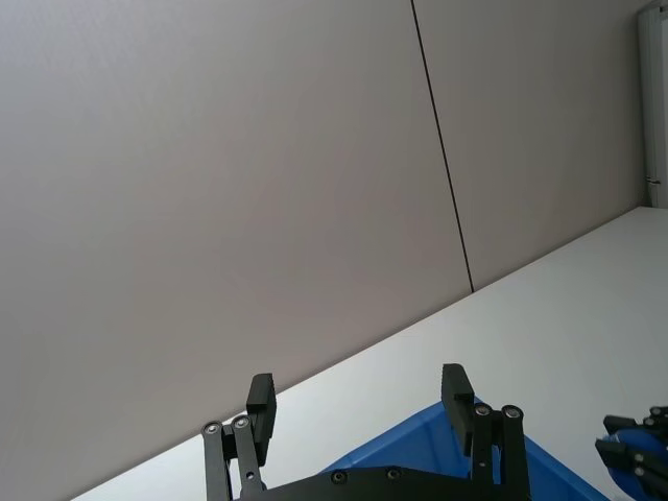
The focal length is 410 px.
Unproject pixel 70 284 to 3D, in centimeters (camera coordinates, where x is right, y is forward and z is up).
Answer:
(-29.8, 45.8, -4.5)

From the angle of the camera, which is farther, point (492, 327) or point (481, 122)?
point (481, 122)

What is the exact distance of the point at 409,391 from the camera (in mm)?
500

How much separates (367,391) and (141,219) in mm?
346

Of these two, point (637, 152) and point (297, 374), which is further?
point (637, 152)

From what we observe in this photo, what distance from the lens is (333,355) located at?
0.61 m

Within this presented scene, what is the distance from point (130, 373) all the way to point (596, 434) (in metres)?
0.51

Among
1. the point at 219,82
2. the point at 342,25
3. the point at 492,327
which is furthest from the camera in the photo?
the point at 492,327

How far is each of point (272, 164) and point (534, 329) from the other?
1.338ft

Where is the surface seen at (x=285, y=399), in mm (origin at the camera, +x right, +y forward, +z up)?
(-68, 552, -208)

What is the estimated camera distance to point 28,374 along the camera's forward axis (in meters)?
0.45

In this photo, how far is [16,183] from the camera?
42.3 cm

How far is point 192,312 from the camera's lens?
1.692 ft

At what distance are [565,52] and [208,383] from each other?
2.439 feet

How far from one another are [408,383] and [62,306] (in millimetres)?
416

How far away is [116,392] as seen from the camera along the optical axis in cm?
49.4

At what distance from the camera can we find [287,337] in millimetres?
574

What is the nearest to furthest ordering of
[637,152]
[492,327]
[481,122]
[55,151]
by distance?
[55,151], [492,327], [481,122], [637,152]

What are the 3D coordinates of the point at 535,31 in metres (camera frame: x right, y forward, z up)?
(0.312, 0.635, 0.331)

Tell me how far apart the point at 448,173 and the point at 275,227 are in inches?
11.12

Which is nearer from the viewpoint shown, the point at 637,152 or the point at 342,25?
the point at 342,25

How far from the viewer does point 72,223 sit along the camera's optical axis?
45.0 cm

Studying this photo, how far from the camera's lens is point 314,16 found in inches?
20.28
